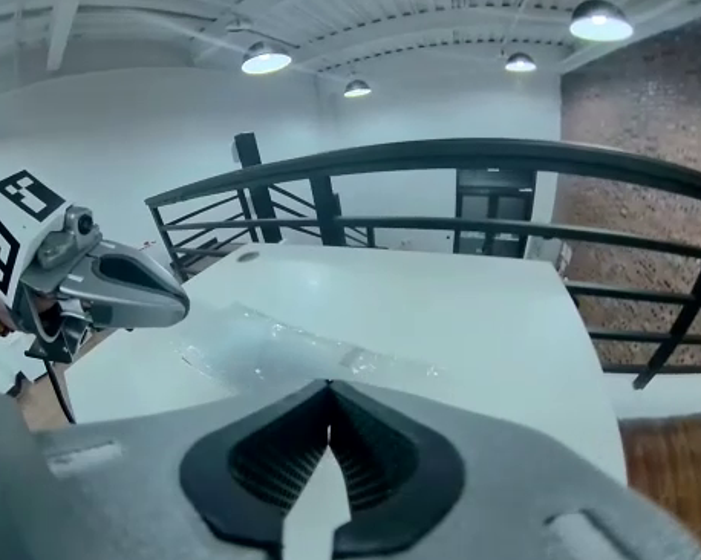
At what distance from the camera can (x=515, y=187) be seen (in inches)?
169.49

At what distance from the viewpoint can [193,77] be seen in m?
2.136

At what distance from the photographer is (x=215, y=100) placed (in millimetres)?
2544

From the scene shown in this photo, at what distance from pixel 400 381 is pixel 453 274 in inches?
9.47

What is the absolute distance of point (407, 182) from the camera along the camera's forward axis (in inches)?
179.66

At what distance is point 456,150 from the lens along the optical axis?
20.17 inches

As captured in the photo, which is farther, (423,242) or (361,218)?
(423,242)

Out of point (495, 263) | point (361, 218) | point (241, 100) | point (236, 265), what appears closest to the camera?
point (495, 263)

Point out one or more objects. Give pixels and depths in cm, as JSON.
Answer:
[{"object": "bag", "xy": [299, 337], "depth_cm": 32.5}]

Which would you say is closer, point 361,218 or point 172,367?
point 172,367

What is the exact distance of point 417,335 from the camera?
0.301 m

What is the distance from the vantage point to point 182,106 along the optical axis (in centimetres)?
217.8

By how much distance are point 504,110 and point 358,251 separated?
554.5cm

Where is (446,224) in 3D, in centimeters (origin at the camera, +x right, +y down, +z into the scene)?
(28.5, -16.2, 65.2)

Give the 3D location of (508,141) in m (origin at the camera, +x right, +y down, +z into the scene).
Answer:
(0.393, -0.329, 0.454)

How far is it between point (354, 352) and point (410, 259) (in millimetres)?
261

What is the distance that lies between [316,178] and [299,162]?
0.079m

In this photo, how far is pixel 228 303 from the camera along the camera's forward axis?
418 mm
